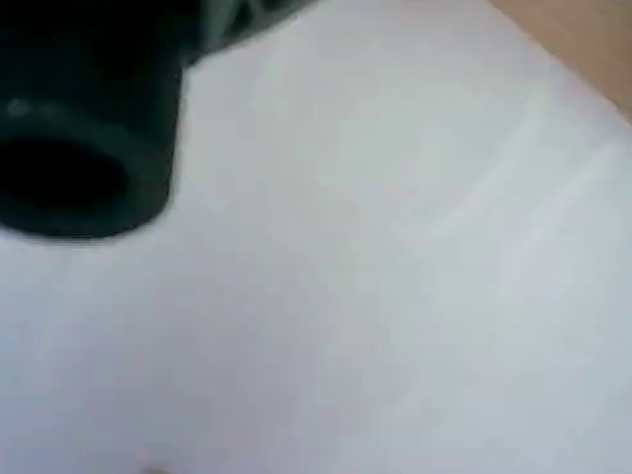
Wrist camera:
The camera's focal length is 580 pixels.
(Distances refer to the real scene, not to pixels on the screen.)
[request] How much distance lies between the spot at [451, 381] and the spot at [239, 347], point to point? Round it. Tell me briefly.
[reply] Straight line: 0.10 m.
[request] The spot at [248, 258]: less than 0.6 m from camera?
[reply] Yes.
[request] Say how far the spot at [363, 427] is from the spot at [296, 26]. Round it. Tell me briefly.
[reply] About 0.18 m, straight-line.
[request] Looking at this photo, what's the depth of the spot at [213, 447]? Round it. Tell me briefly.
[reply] 0.26 m.
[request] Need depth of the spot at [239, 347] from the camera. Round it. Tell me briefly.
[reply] Around 0.26 m.
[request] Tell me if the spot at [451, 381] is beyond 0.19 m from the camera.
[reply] Yes.
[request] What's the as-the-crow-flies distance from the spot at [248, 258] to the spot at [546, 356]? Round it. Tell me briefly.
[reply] About 0.14 m apart.
